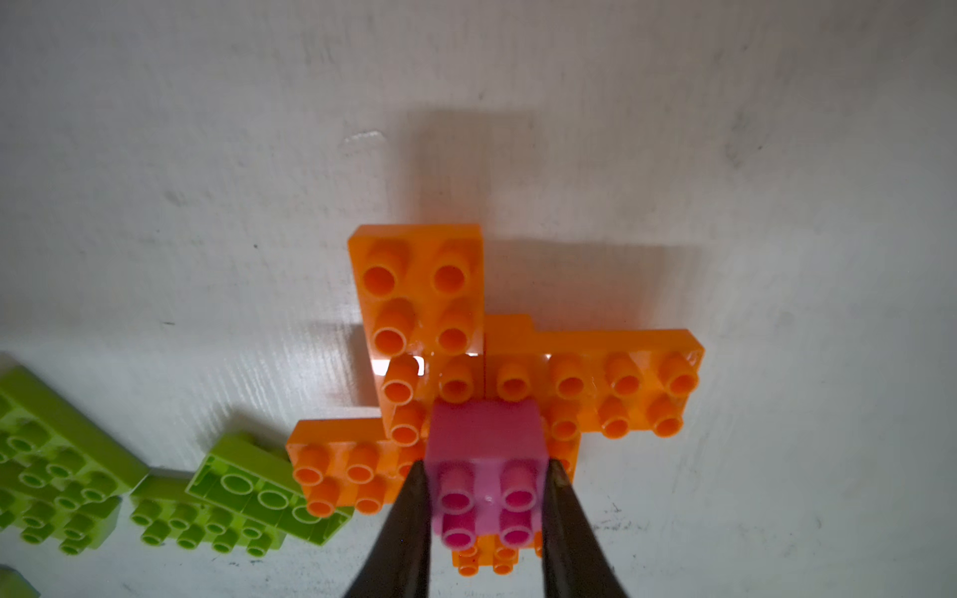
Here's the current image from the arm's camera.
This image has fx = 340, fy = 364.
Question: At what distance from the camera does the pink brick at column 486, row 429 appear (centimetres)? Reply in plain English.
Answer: Relative to the camera, the pink brick at column 486, row 429 sits at a depth of 9.3 centimetres.

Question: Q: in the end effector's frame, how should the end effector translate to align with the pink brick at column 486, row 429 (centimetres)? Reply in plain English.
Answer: The in-plane displacement between the gripper axis and the pink brick at column 486, row 429 amounts to 0.0 centimetres left and 1.4 centimetres up.

